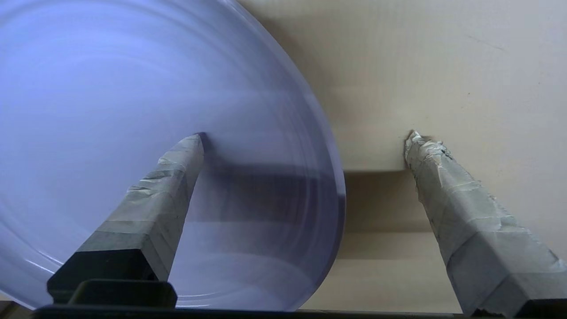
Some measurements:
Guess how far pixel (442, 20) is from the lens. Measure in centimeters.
The depth is 9.5 centimeters.
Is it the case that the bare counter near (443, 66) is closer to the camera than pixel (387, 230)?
Yes
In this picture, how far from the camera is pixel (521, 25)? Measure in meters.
Somewhere near 0.094 meters.
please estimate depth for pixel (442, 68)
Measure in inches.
It's about 4.0 inches away.
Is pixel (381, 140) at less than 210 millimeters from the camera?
Yes
